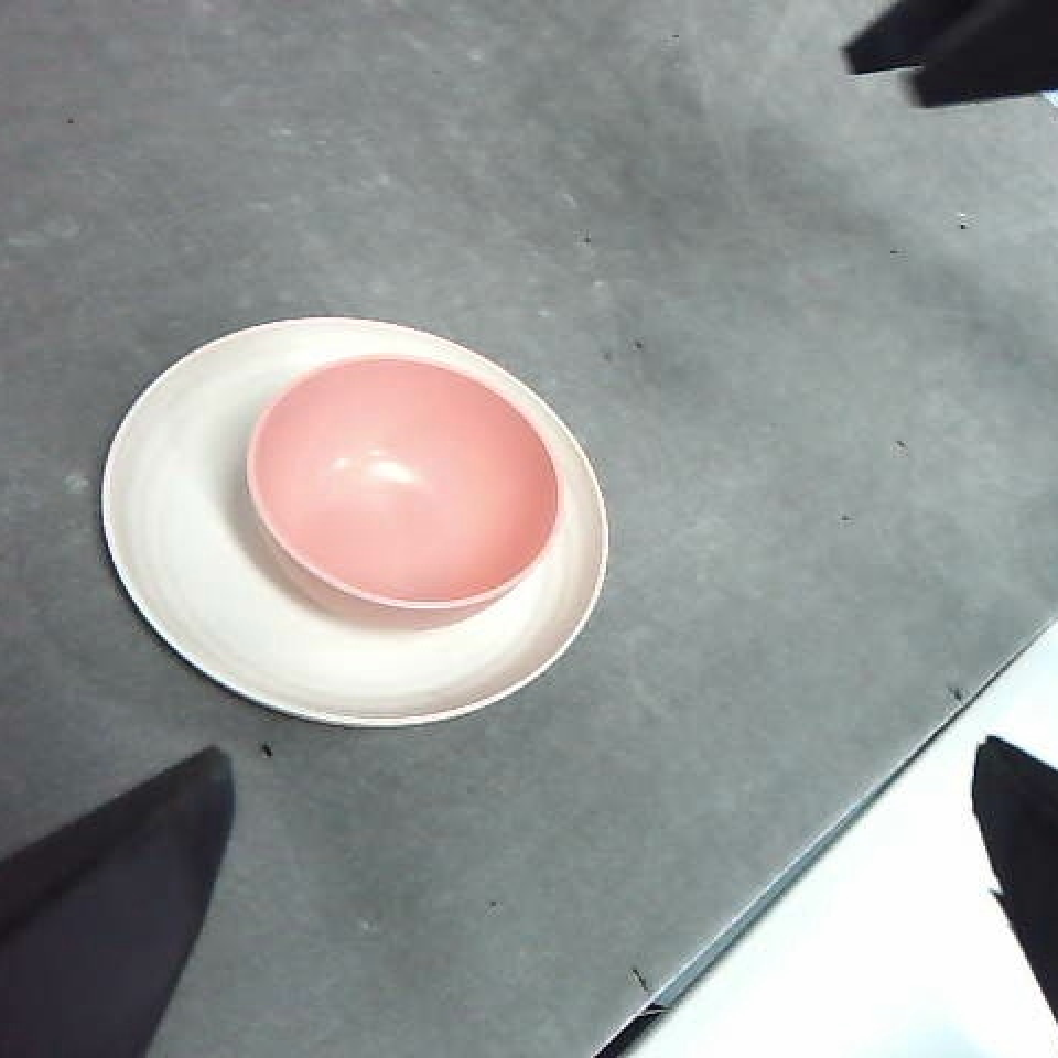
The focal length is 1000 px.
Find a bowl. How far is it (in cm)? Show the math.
Position in the image: (404, 481)
Opposite edges: (250, 481), (556, 481)
Size in pixels = 556 − 250 = 306 px
True size ≈ 12.5 cm
Distance from the camera = focal length × true size ÷ size in pixels = 1000 × 12.5 ÷ 306 = 40.8 cm
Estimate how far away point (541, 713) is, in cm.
41.3
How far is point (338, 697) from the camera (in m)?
0.382
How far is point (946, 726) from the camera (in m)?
0.479
